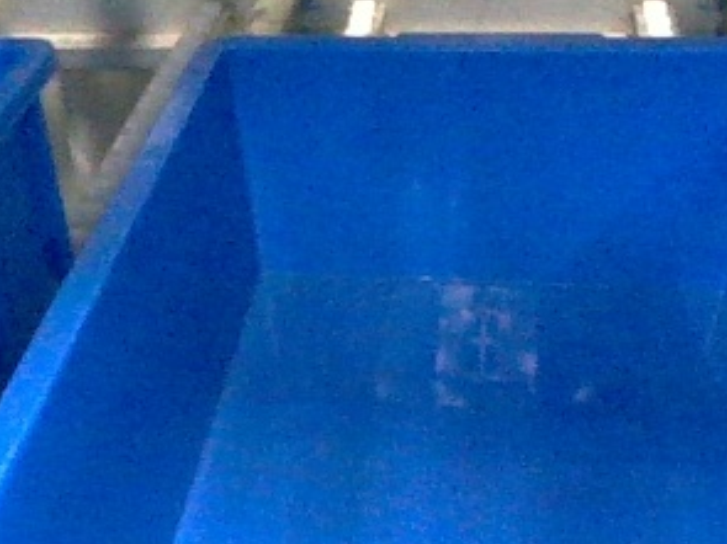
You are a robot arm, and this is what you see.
How far does the spot at pixel <205, 116> lie from the point of view of this shot, in millimeters? Roughly is fine. Spell it out. Six hundred six millimetres.
How far does the box near <501, 483> lie from the point of view of this shot, in millimeters? Roughly is fine. Spell it out. Five hundred fifty-four millimetres.
The spot at pixel <536, 542> and the box near <501, 483>: distance, in millimeters? Roughly is fine. Spell it out. Forty-four millimetres.
The spot at pixel <536, 542> and the spot at pixel <706, 404>: which is further from the camera? The spot at pixel <706, 404>.
Can you tell me whether the spot at pixel <674, 404> or the spot at pixel <346, 296> is closer to the camera? The spot at pixel <674, 404>.
Is the spot at pixel <459, 414> less than 810 millimetres from the camera? Yep.
